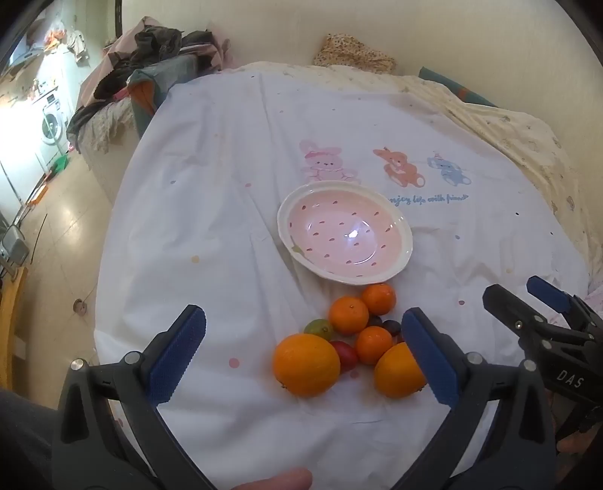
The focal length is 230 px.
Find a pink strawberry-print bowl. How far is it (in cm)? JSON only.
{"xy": [342, 230], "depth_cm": 35.0}
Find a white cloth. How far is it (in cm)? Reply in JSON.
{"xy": [216, 160], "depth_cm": 39.0}
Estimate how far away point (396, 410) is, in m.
0.176
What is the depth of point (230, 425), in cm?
15.0
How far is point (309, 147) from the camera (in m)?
0.470
